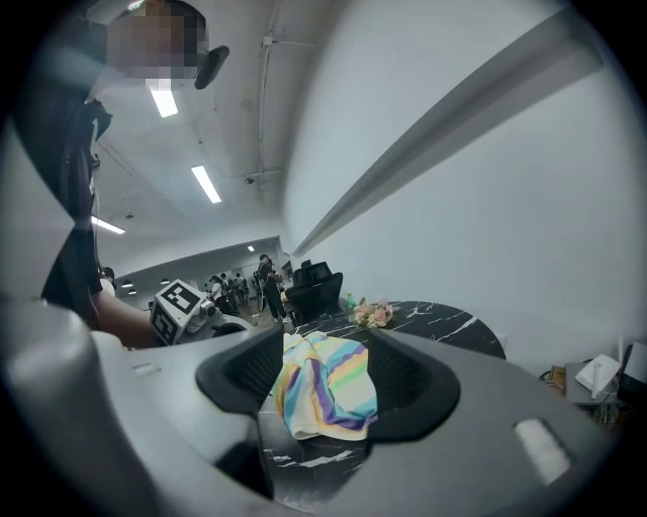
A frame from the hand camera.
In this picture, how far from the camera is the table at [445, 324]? 1.2 ft.
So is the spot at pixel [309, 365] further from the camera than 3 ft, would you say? No.
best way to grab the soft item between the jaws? Pinch a raised fold gently and lift slowly so it doesn't snag or drag on the surface below.
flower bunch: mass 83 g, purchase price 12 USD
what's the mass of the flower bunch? 83 g
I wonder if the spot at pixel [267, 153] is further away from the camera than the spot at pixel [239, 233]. No.
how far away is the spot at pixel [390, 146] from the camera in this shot 2.2 ft.
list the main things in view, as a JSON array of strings ["striped cloth", "black gripper jaws", "black marble-patterned table", "bunch of flowers", "black office chair", "people", "white device with black-and-white markers", "ceiling lights"]
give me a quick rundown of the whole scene A wide-angle view past a gripper shows a multicoloured striped cloth on a dark marble-patterned table, with flowers further back. A person in dark clothes stands close on the left, near a white device carrying black-and-white markers. Behind them is a white-walled room with strip lights, a black chair and more people in the distance.
